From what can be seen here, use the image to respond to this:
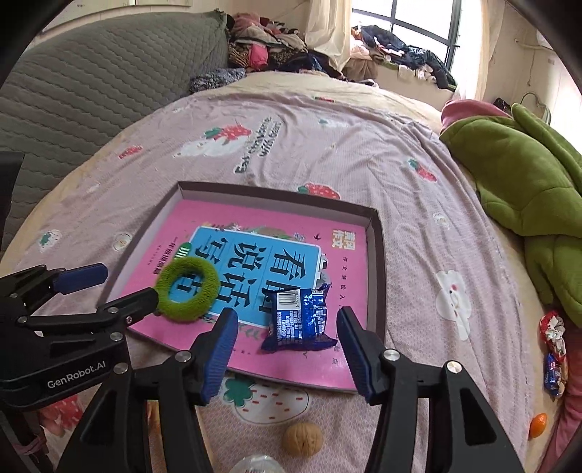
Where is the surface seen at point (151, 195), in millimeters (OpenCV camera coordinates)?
(-235, -102, 322)

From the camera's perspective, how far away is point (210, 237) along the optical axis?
0.907 feet

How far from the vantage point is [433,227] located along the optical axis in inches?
11.93

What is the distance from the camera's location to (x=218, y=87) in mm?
867

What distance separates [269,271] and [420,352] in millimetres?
192

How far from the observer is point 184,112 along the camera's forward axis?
1.835 ft

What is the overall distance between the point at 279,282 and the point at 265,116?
0.487 metres

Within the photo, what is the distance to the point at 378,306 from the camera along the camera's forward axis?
210 millimetres

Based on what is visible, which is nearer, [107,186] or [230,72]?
[107,186]

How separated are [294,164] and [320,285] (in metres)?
0.244

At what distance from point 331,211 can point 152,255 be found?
0.810 feet

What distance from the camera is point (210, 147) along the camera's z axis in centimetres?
41.1

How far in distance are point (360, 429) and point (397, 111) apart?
1037 millimetres

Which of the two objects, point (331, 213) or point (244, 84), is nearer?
point (331, 213)

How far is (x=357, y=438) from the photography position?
144mm

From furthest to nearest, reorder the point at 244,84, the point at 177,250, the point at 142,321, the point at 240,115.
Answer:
the point at 244,84
the point at 240,115
the point at 177,250
the point at 142,321

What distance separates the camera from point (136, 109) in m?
0.610

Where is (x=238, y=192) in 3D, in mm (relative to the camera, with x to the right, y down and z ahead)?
(-71, -89, 304)

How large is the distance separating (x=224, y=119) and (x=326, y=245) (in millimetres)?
478

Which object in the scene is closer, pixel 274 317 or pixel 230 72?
pixel 274 317

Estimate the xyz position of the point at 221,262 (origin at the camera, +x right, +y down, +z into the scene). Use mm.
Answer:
(-78, 10, 253)

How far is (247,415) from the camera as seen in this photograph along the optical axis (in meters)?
0.155

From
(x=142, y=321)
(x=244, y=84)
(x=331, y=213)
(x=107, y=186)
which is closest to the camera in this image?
(x=142, y=321)
